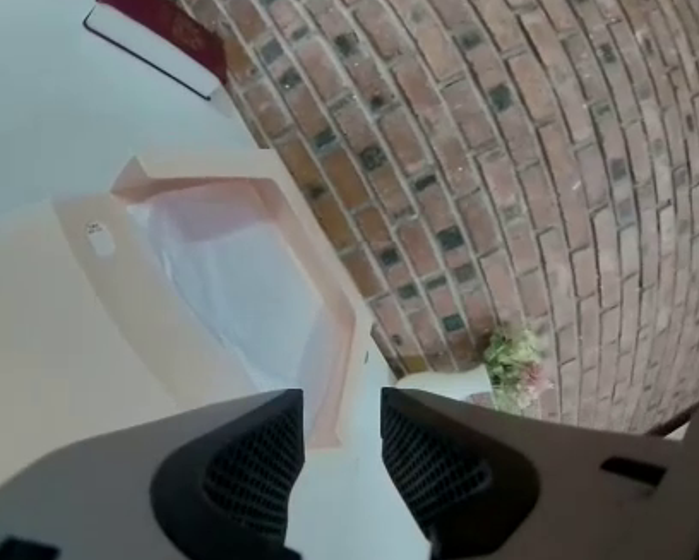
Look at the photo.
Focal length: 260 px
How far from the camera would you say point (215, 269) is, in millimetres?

About 269 millimetres.

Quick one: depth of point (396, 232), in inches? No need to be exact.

I'd say 19 inches.

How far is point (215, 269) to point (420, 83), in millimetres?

The distance is about 431 millimetres.

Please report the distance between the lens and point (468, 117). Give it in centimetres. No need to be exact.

That's 37 centimetres.

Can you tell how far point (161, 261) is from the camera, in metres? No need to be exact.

Somewhere near 0.21 metres.

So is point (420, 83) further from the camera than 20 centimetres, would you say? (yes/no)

yes

